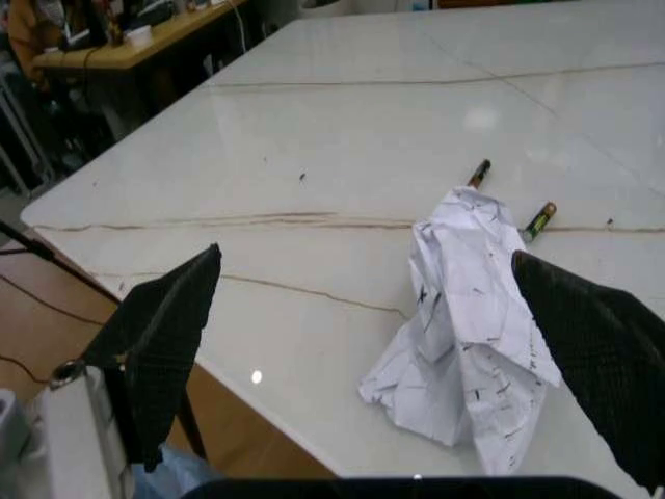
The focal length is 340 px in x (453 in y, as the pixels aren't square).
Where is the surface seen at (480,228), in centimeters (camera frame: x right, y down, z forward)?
(10.7, -1.3, 23.7)

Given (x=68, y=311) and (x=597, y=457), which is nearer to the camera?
(x=597, y=457)

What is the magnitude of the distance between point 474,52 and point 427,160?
0.29 m

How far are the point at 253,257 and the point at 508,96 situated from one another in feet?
1.33

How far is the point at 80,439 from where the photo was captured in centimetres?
6.3

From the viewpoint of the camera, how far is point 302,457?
24.8cm

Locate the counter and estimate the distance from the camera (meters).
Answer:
[344, 136], 0.520 meters

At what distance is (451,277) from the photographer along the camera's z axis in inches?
8.41

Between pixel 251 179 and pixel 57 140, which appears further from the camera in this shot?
pixel 57 140

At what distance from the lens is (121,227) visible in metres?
0.51

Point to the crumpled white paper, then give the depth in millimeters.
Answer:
(469, 313), 204 millimeters

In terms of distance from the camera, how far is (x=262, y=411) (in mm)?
274

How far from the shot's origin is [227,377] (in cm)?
30.0

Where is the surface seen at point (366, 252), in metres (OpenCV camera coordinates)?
(0.039, -0.001, 0.358)

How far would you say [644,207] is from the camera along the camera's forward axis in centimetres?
31.6

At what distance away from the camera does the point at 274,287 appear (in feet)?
1.17

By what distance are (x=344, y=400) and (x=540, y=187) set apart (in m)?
0.28

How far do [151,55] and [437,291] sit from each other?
1762 mm

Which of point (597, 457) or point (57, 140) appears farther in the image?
point (57, 140)
